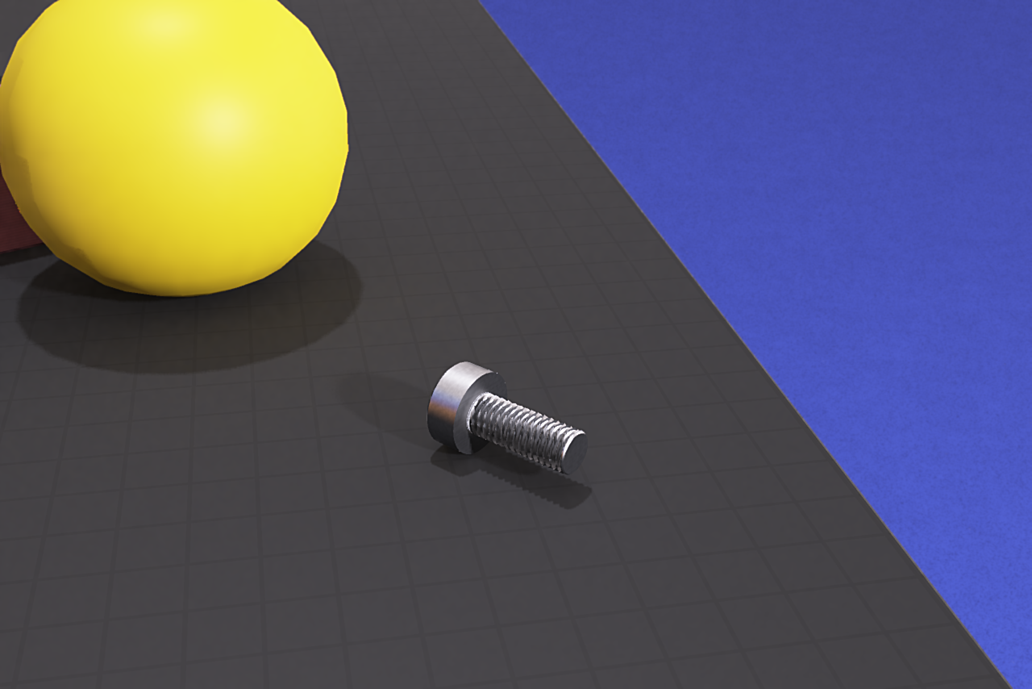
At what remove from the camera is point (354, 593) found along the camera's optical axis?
188 mm

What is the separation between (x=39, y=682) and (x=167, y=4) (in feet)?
0.433

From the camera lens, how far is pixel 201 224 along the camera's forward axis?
0.795 ft

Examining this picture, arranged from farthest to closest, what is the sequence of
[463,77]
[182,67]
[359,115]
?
[463,77], [359,115], [182,67]

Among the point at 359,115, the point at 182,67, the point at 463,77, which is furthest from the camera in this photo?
the point at 463,77

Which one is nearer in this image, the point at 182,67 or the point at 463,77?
the point at 182,67

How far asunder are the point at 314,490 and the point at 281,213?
6.6cm

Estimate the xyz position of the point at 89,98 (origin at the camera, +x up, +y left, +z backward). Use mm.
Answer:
(46, 79, -233)

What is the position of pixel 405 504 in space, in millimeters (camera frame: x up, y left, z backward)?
(-27, 18, -208)

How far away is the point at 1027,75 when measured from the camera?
381.2 centimetres

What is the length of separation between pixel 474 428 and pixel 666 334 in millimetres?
64

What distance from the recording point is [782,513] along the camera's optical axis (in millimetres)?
209

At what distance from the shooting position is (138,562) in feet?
0.633

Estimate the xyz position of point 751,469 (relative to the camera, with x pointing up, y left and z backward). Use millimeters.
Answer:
(-22, -41, -220)

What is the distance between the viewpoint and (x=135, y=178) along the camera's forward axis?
235 millimetres

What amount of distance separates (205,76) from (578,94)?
3.346 meters

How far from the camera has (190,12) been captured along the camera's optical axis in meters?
0.241

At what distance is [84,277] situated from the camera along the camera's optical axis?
0.924 ft

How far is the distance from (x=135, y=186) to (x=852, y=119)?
333.8 cm

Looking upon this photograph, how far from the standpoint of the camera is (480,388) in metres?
0.217

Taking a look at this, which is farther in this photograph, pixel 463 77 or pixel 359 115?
pixel 463 77

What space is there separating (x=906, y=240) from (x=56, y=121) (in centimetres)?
258.7
